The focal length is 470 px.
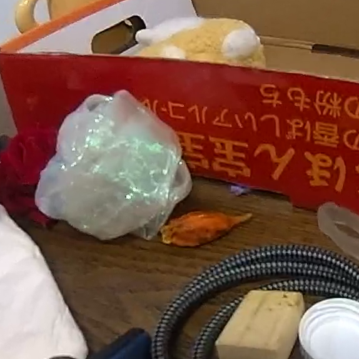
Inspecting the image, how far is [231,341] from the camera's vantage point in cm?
14.2

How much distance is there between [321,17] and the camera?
0.376 metres

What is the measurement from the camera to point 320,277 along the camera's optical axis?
16.5 cm

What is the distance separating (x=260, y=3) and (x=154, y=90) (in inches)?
9.15

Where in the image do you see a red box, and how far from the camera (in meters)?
(310, 156), 0.194 meters

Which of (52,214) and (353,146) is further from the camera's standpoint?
(52,214)

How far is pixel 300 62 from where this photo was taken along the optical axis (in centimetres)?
37.3

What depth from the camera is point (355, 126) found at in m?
0.174

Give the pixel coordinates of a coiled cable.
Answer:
(280, 337)

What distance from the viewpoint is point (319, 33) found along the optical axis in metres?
0.387

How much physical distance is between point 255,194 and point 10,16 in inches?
38.87

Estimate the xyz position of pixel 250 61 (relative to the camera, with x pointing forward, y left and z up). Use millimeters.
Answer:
(280, -41, 74)

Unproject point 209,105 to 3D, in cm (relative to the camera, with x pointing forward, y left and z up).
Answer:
(20.6, -1.3, 3.3)

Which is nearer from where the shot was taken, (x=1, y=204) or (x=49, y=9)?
(x=1, y=204)

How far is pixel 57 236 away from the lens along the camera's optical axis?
227 millimetres

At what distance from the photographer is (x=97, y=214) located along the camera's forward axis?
0.646 feet

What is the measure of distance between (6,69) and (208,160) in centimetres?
14.2

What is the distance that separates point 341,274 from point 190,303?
0.057 m

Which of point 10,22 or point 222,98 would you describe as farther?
point 10,22
